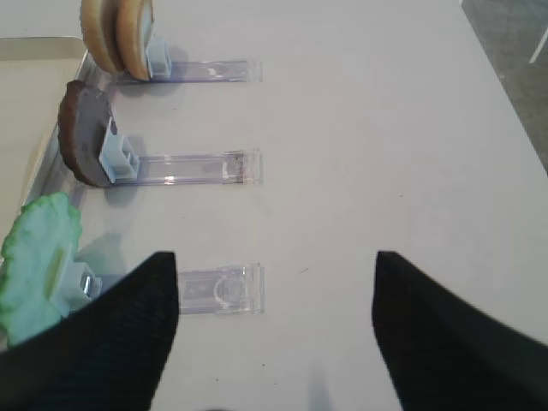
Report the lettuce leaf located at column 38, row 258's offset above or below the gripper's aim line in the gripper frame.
down by 6.9 centimeters
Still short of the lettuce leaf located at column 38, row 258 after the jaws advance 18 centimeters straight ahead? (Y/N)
N
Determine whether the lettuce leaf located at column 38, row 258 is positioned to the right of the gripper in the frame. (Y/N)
N
